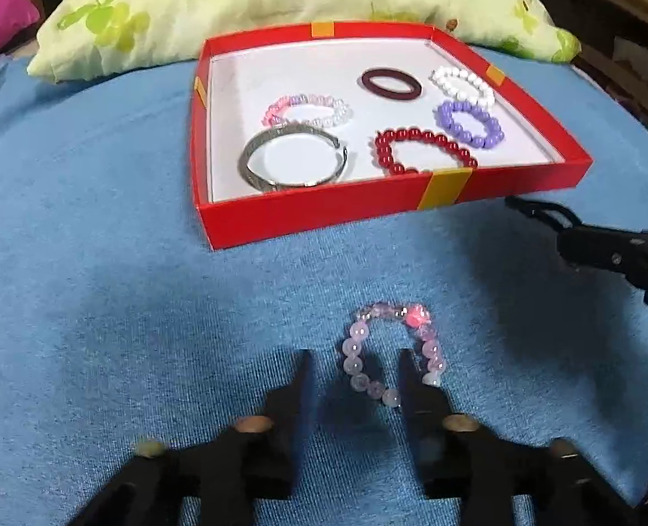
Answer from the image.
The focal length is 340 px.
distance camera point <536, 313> I'd say 6.0 in.
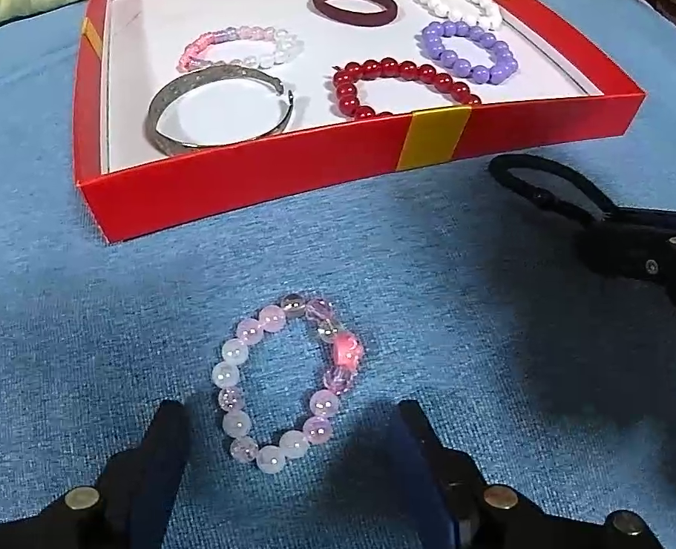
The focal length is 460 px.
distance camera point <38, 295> I'd say 5.4 in.
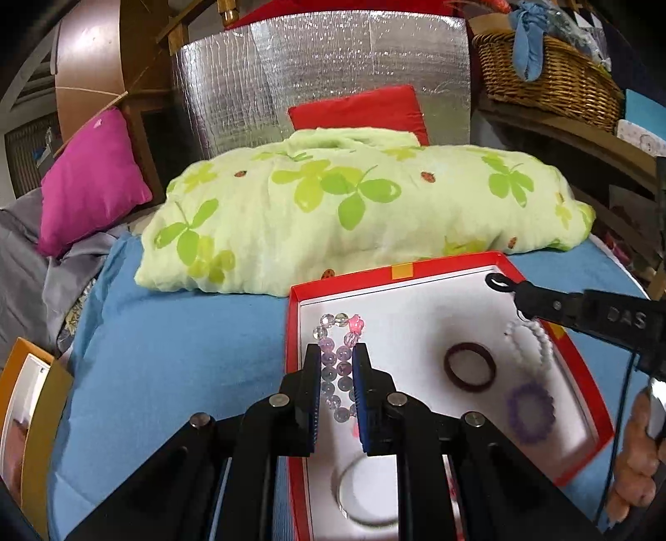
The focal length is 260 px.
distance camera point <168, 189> I'd say 17.0 in.
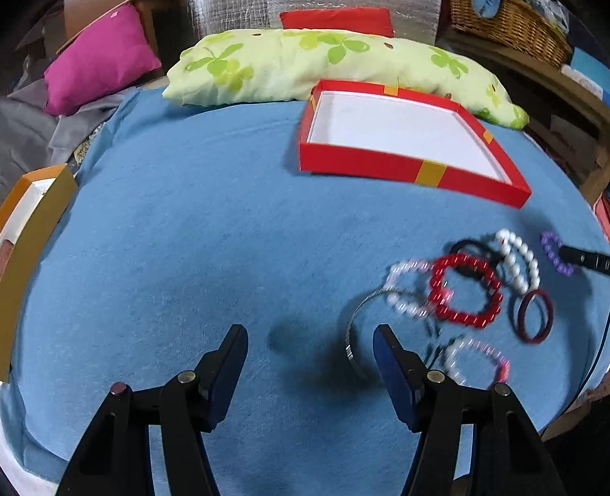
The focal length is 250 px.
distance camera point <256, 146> I'd say 10.7 in.
